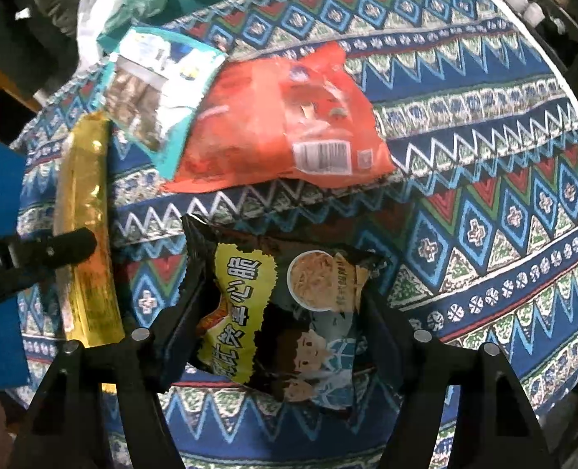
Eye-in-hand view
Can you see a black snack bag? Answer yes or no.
Yes
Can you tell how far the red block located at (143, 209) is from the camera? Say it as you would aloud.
Red block not found
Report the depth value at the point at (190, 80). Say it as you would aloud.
Fourteen centimetres
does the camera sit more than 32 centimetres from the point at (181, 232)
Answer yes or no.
No
